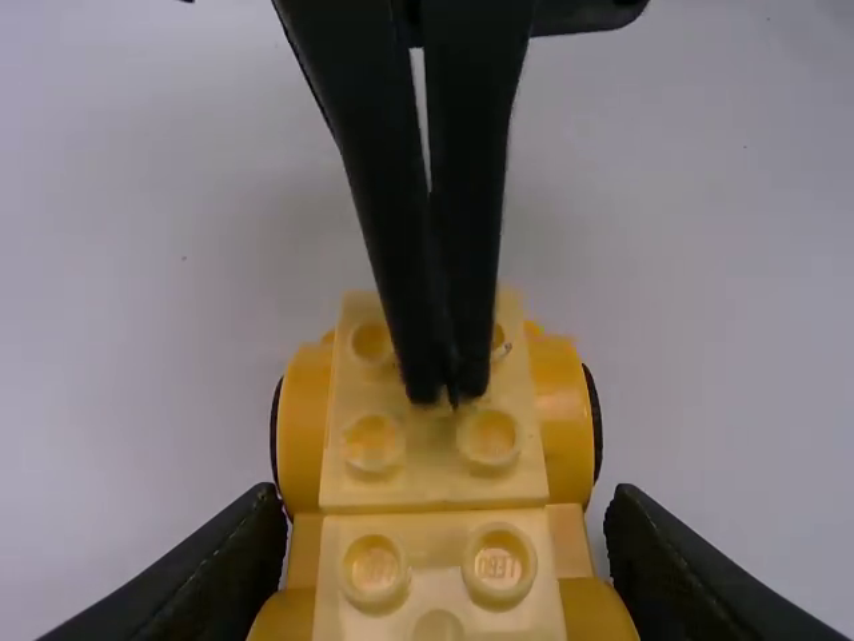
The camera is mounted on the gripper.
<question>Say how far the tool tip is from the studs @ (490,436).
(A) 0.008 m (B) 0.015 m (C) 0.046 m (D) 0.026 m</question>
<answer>(D)</answer>
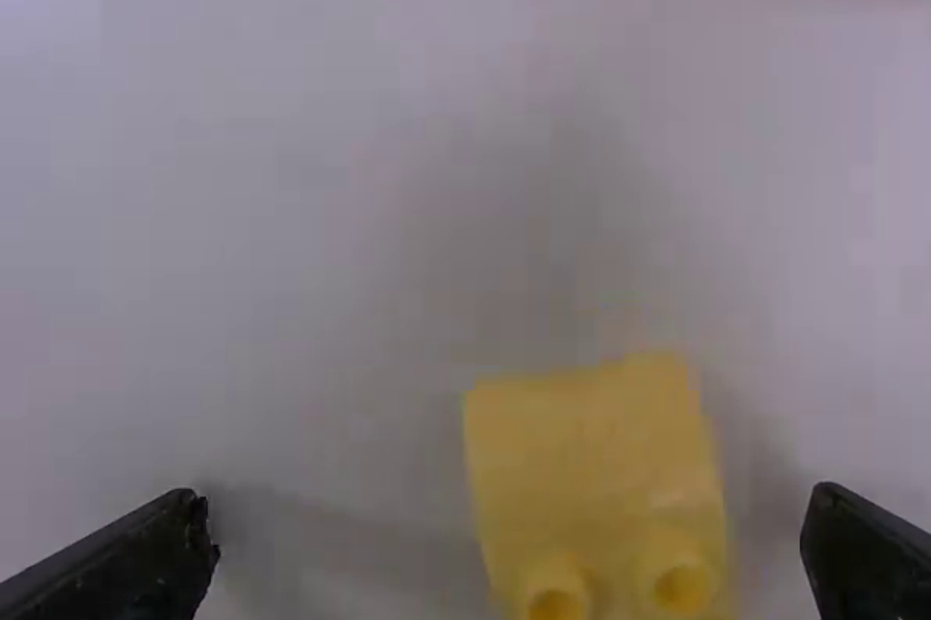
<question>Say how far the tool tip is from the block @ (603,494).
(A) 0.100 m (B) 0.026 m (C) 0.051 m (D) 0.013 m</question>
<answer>(B)</answer>
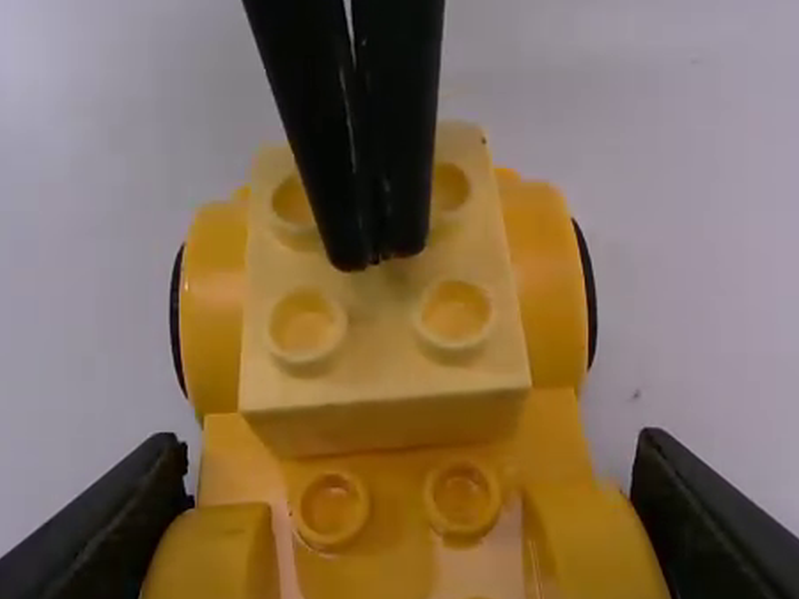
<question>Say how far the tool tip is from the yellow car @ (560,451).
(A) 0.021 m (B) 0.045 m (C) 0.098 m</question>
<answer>(A)</answer>
